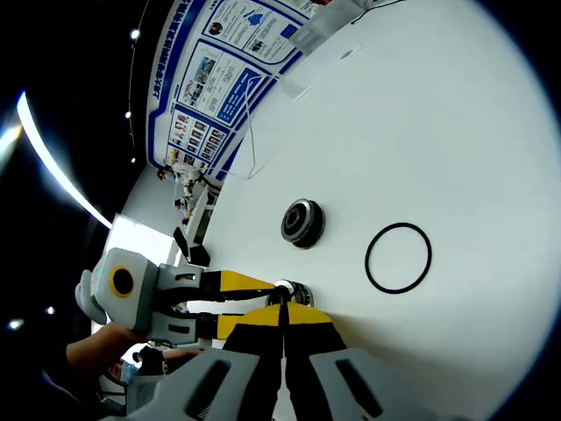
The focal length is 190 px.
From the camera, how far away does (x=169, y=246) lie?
359.2 cm

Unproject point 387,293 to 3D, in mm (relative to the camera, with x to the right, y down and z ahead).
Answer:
(59, 43, 87)

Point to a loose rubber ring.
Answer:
[369,260]

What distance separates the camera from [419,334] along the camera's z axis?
0.060 metres

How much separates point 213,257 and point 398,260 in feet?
1.422

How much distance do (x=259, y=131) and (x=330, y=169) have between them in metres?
0.556

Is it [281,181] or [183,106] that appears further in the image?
[183,106]

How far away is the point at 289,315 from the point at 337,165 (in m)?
0.143

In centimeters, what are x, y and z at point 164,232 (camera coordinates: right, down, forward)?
(-273.6, 35.5, 360.3)

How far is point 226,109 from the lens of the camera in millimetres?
2287

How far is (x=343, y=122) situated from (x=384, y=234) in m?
0.155

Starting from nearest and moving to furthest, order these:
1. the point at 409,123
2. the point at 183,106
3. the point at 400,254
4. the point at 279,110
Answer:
the point at 400,254
the point at 409,123
the point at 279,110
the point at 183,106

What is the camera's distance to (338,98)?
230mm

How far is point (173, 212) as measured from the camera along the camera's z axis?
3.818 meters

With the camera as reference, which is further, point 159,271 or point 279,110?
point 279,110

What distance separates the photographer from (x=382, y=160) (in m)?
0.127

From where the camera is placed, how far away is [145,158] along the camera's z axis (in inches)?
136.85

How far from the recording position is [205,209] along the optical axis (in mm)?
2056
